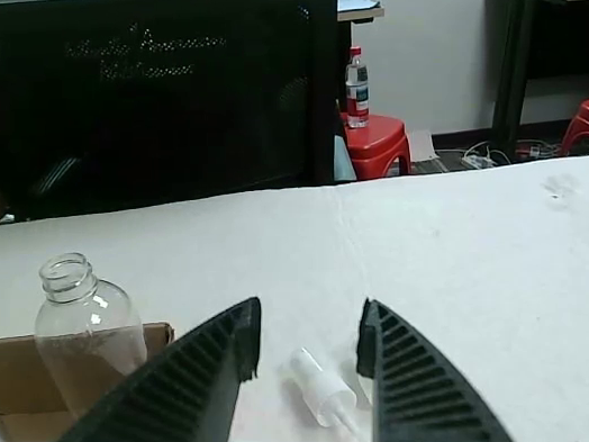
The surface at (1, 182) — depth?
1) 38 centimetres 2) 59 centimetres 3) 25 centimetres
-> 2) 59 centimetres
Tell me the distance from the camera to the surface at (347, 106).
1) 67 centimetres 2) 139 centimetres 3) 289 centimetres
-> 2) 139 centimetres
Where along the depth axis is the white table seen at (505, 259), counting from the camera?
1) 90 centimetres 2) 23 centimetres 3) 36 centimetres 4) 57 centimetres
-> 3) 36 centimetres
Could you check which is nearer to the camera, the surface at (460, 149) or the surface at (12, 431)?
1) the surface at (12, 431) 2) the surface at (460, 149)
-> 1) the surface at (12, 431)
